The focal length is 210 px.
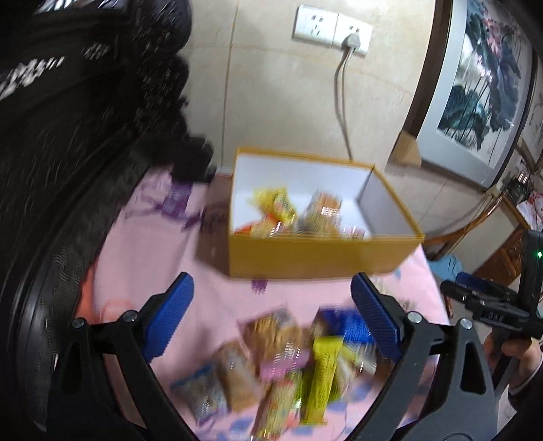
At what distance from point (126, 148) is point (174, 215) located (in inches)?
7.68

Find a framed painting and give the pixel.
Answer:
(475, 95)

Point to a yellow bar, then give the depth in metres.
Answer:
[322, 373], 0.192 metres

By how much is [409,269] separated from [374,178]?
0.23 metres

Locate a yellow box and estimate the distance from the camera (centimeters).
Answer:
(322,261), 29.6 centimeters

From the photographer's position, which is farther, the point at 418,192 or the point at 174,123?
the point at 418,192

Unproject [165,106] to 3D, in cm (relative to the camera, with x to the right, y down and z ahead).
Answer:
(-21.8, -22.6, 34.7)

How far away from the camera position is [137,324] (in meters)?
0.06

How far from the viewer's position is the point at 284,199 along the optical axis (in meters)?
0.42

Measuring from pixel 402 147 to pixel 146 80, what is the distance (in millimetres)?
642

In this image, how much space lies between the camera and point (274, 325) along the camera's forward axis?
25.1 cm

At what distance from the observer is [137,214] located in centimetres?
38.3

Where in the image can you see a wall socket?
(363, 40)

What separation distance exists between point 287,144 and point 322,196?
0.541ft

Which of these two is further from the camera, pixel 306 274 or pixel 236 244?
pixel 306 274

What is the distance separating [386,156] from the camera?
0.53 meters

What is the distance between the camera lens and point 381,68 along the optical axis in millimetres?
354

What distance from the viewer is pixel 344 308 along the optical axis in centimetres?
31.1

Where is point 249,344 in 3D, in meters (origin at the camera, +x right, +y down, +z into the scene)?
(-0.028, 0.172, 0.241)

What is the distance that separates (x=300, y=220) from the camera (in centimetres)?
40.6
